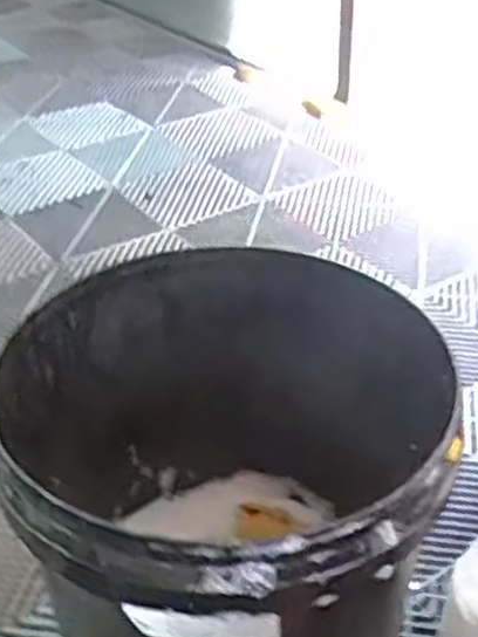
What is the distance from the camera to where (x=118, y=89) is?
198.6cm

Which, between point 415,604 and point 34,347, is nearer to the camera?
point 34,347

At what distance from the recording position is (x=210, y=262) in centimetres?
68.7

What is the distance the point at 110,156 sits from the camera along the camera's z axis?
5.458 ft

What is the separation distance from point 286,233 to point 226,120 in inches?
16.54

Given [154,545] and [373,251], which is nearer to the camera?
[154,545]

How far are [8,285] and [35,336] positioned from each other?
71.8cm

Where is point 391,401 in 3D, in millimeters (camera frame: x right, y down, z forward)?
(126, 68, 707)

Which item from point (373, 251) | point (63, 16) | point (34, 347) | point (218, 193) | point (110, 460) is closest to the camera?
point (34, 347)

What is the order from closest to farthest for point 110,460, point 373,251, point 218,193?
point 110,460 → point 373,251 → point 218,193

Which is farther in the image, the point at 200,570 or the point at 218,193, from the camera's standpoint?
the point at 218,193

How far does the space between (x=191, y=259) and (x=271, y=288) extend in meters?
0.07

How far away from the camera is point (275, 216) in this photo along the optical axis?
1477 millimetres

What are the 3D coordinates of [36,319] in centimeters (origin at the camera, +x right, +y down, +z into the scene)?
(-14.1, 0.1, 61.7)

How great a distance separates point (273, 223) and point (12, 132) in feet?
1.95

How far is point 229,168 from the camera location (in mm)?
1594

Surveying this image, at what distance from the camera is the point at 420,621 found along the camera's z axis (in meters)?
0.81

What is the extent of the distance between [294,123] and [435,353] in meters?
1.31

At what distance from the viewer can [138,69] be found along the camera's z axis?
2034mm

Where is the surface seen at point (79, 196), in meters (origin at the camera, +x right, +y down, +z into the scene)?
(-0.276, -0.210, 1.540)

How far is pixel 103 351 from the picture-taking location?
698 mm

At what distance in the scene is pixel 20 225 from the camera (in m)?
1.47

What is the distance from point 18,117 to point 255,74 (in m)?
0.52
